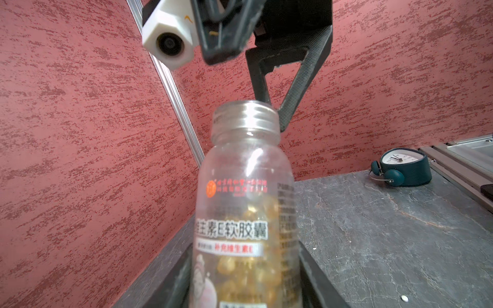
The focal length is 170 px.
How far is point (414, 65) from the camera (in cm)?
45.3
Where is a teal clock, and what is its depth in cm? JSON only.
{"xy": [403, 167], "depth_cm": 37.9}
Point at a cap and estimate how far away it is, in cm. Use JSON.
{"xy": [250, 114], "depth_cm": 8.5}
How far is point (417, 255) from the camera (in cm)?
26.2
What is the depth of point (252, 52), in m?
0.148
